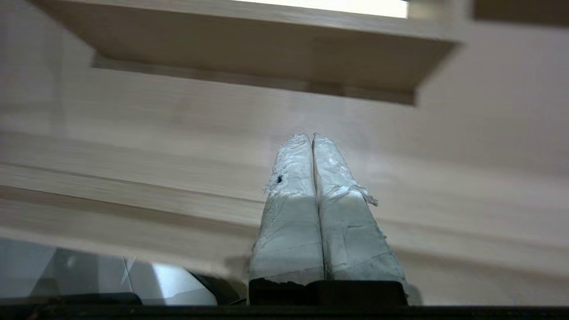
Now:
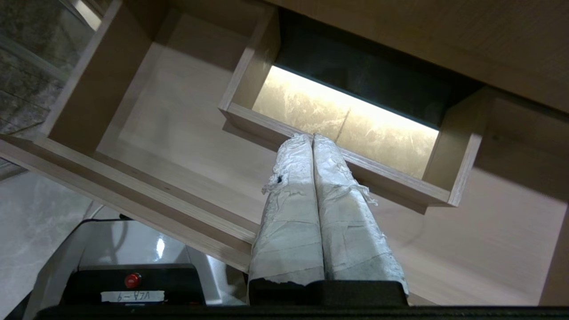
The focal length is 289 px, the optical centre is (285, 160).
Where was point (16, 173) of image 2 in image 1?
out of view
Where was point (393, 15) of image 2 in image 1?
out of view
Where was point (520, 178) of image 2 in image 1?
out of view
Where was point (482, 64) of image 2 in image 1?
out of view
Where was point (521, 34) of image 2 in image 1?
out of view
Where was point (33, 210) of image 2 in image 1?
out of view
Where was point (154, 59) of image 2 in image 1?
out of view
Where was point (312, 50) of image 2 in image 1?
out of view
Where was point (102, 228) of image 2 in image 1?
out of view
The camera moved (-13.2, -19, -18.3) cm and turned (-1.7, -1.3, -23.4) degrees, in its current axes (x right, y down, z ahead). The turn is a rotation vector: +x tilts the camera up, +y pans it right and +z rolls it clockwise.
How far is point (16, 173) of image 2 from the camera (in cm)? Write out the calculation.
In image 1: out of view, so can't triangulate
Depth by eye ≈ 76.4 cm
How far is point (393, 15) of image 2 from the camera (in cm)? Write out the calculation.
In image 1: out of view, so can't triangulate
Depth by eye ≈ 33.5 cm
